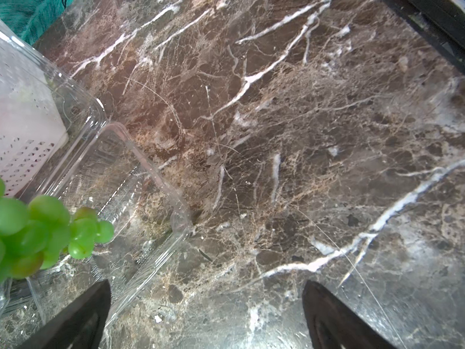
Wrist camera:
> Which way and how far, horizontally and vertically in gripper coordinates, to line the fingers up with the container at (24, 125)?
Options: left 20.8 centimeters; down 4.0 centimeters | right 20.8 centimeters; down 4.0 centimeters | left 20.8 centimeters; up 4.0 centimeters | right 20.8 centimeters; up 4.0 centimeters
left 20.8 centimeters; up 4.0 centimeters
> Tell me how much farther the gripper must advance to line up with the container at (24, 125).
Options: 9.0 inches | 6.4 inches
6.4 inches
